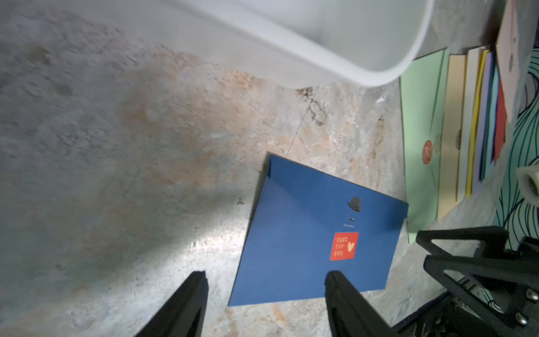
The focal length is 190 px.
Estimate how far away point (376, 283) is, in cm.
23.7
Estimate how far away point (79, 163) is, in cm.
8.9
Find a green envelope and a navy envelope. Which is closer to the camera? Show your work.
Green envelope: pixel (424, 81), depth ~ 22.0 cm
Navy envelope: pixel (304, 211), depth ~ 16.2 cm
Depths: 16.2 < 22.0
Closer to the camera: navy envelope
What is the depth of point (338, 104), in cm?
16.3
